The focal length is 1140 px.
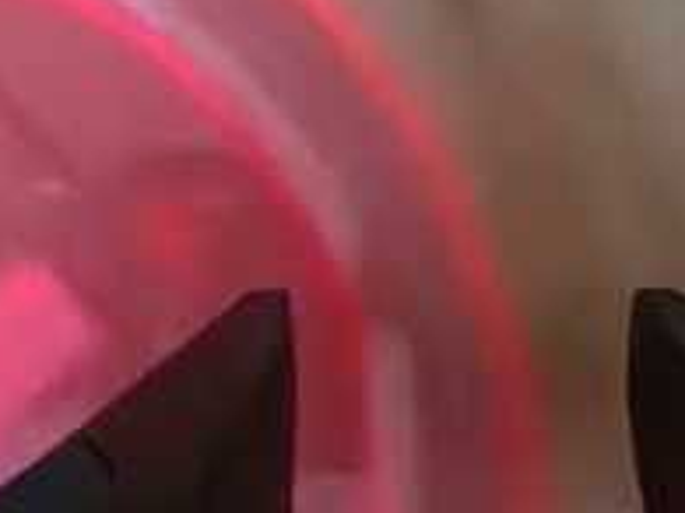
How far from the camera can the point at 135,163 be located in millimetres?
119

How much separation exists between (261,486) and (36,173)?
51mm

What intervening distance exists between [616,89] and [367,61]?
25mm

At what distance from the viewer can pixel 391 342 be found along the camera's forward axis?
4.65 inches

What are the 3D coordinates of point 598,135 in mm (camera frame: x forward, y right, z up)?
(111, 25, 12)

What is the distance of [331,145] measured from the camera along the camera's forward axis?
0.116m

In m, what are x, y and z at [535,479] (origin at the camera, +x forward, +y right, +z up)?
(0.118, 0.020, -0.022)

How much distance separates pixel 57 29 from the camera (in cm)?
11.9

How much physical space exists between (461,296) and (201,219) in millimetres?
28

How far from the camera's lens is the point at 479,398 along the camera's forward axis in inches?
4.63

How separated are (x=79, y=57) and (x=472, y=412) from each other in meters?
0.055

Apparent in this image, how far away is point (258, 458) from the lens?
0.272ft

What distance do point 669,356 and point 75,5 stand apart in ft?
0.226

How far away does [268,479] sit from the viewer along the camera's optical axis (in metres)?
0.088

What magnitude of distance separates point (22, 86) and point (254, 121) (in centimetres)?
2.5

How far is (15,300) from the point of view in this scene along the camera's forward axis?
123mm

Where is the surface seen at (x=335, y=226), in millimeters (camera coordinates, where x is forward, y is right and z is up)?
(117, -1, 3)

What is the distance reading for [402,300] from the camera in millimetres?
117
